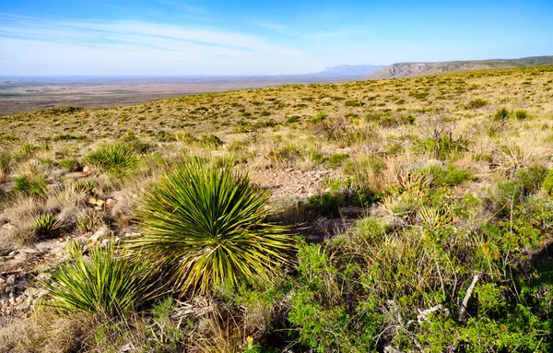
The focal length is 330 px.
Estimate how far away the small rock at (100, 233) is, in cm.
442.8
